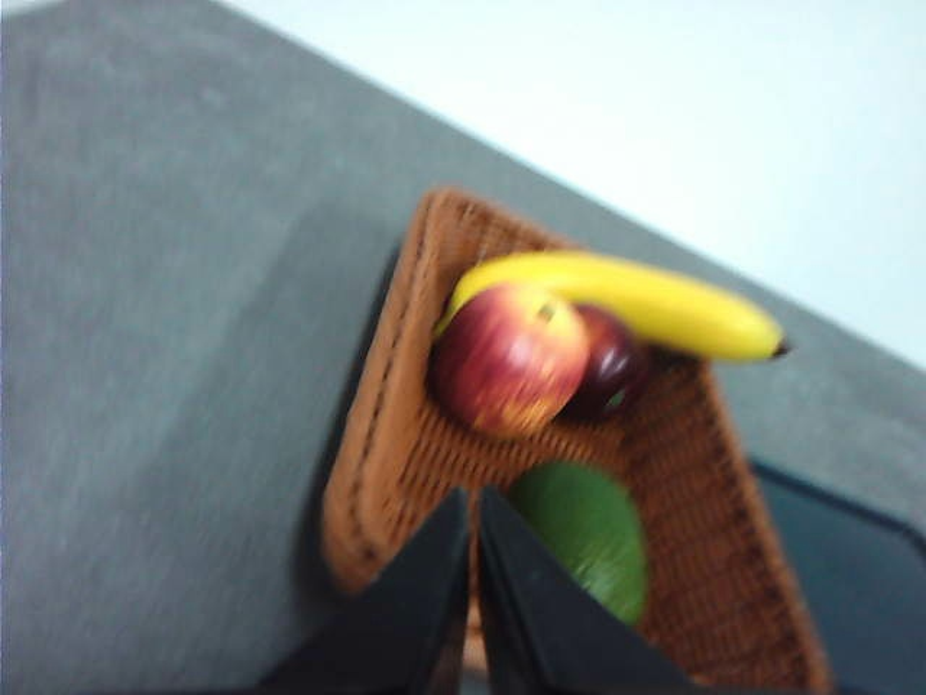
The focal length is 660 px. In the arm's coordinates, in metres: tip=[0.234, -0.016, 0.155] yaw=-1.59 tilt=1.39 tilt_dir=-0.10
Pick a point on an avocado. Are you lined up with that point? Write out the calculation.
Avocado: pixel (588, 533)
Where the gripper would land, going straight down: below the image
Error right in the image ≈ 0.077 m
Error up in the image ≈ 0.080 m
Image right, in the arm's axes = (cos(yaw), sin(yaw)) = (cos(-1.59), sin(-1.59)) = (-0.019, -1.000)
Image up, in the arm's axes = (-sin(yaw), cos(yaw)) = (1.000, -0.019)
Move = error right × image right + error up × image up = 0.077 × (-0.019, -1.000) + 0.080 × (1.000, -0.019) = (0.079, -0.079) m
New position = tip + move = (0.234, -0.016) + (0.079, -0.079) = (0.313, -0.095) m
Distance to move = √(0.079² + (-0.079)²) = 0.112 m
Lined up (within 0.02 m)? 0.112 ≥ 0.02, so no
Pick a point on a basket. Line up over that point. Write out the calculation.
Basket: pixel (384, 419)
Where the gripper would land, going straight down: below the image
Error right in the image ≈ -0.007 m
Error up in the image ≈ 0.093 m
Image right, in the arm's axes = (cos(yaw), sin(yaw)) = (cos(-1.59), sin(-1.59)) = (-0.019, -1.000)
Image up, in the arm's axes = (-sin(yaw), cos(yaw)) = (1.000, -0.019)
Move = error right × image right + error up × image up = -0.007 × (-0.019, -1.000) + 0.093 × (1.000, -0.019) = (0.093, 0.005) m
New position = tip + move = (0.234, -0.016) + (0.093, 0.005) = (0.327, -0.011) m
Distance to move = √(0.093² + 0.005²) = 0.093 m
Lined up already (within 0.02 m)? 0.093 ≥ 0.02, so no
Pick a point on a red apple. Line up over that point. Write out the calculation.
Red apple: pixel (505, 358)
Where the gripper would land, going straight down: below the image
Error right in the image ≈ 0.042 m
Error up in the image ≈ 0.159 m
Image right, in the arm's axes = (cos(yaw), sin(yaw)) = (cos(-1.59), sin(-1.59)) = (-0.019, -1.000)
Image up, in the arm's axes = (-sin(yaw), cos(yaw)) = (1.000, -0.019)
Move = error right × image right + error up × image up = 0.042 × (-0.019, -1.000) + 0.159 × (1.000, -0.019) = (0.158, -0.045) m
New position = tip + move = (0.234, -0.016) + (0.158, -0.045) = (0.392, -0.061) m
Distance to move = √(0.158² + (-0.045)²) = 0.164 m
Lined up already (within 0.02 m)? 0.164 ≥ 0.02, so no
